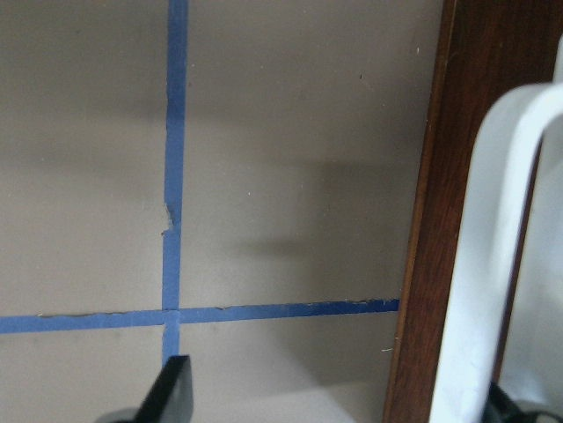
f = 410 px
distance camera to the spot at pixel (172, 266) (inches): 9.5
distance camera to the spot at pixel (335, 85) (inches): 9.7
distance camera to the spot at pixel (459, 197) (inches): 9.3
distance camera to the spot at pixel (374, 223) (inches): 10.9
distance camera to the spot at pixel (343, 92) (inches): 9.8
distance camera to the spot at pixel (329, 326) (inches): 11.2
